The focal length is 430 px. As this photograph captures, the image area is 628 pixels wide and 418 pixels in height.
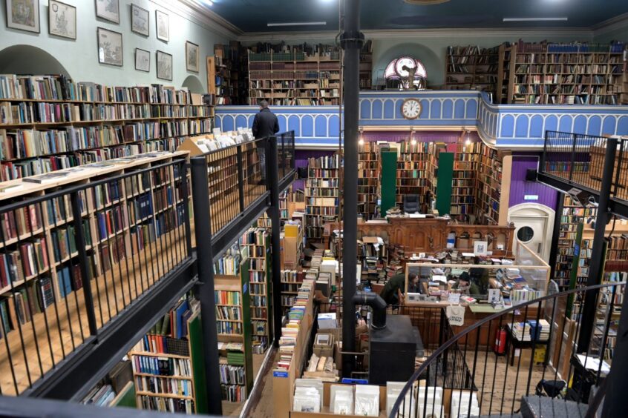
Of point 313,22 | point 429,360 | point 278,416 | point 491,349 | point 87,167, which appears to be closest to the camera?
point 429,360

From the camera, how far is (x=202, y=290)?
4.45 m

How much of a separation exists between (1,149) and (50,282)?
2731 mm

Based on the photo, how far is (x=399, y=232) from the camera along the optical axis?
11156 millimetres

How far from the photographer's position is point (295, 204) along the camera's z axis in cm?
1177

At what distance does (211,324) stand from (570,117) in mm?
10419

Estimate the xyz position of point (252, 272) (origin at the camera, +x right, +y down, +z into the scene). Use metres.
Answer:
(-1.15, 1.20, 8.09)

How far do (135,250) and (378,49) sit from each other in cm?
1270

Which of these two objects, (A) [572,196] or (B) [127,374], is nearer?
(B) [127,374]

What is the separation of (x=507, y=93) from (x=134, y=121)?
10931mm

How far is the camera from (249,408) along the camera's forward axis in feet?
21.3

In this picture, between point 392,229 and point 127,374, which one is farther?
point 392,229

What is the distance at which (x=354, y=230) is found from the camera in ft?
20.6

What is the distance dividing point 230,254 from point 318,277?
2220 mm

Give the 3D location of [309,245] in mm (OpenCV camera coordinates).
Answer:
(-145, 1105, 12914)

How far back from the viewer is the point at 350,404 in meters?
5.21

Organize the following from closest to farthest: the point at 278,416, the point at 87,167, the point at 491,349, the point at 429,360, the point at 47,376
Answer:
the point at 47,376, the point at 429,360, the point at 87,167, the point at 278,416, the point at 491,349

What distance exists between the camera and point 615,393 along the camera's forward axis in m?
1.28

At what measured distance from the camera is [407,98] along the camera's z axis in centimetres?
1261

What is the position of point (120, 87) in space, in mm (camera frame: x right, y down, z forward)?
(-3478, -2196, 7723)

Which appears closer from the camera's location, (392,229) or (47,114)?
(47,114)

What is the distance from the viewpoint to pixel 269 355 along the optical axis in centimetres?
766

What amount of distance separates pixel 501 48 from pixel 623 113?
14.2ft
